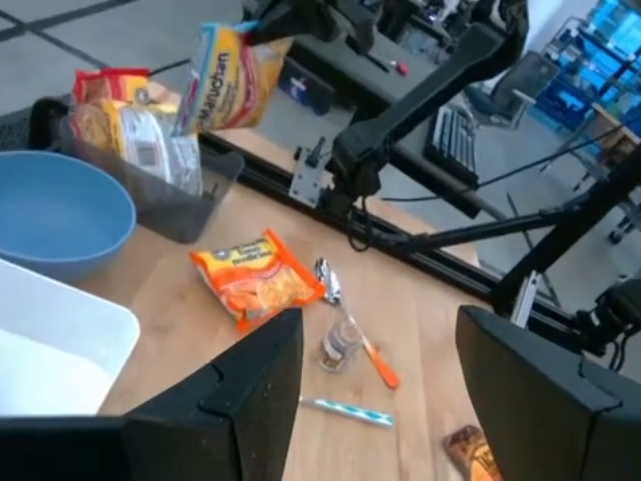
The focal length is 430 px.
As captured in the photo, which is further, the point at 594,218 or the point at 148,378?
the point at 594,218

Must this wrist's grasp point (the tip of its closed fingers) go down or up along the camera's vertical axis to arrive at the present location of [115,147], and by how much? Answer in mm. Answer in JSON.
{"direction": "up", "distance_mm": 132}

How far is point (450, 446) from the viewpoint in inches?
20.13

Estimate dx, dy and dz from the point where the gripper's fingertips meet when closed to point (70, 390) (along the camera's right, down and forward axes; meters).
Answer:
(-0.225, 0.106, 0.259)

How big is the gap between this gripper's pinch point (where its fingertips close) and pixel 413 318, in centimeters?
58.3

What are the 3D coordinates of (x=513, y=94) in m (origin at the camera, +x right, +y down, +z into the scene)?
(1.912, -1.448, 4.205)

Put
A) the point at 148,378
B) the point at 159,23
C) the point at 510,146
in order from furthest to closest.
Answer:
the point at 510,146 → the point at 159,23 → the point at 148,378

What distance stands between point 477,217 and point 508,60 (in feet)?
1.50

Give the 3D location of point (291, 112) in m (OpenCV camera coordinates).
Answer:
(-0.208, -0.938, 3.202)

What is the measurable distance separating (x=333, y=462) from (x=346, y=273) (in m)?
0.30

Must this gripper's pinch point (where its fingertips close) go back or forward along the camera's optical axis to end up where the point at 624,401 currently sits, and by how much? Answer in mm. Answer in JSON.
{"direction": "back", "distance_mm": 51}

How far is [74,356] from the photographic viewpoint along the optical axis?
1.277 ft

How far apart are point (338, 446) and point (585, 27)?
17.416 feet

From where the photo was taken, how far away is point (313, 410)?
1.538 feet

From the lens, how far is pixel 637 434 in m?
0.05

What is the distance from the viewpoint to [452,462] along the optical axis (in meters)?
0.50

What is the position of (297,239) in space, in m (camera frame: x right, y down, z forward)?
(-0.036, -0.001, 0.676)

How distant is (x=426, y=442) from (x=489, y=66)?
1.702 ft

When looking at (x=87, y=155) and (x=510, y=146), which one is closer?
(x=87, y=155)

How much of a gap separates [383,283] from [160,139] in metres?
0.39

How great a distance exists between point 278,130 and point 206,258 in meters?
2.52

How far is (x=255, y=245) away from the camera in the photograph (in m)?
0.56

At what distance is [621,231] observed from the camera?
4382mm

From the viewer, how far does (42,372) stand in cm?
36.9

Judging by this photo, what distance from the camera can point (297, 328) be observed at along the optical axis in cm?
9.5

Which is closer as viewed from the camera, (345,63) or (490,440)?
(490,440)

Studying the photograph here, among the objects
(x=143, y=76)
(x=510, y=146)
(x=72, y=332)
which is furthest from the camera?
(x=510, y=146)
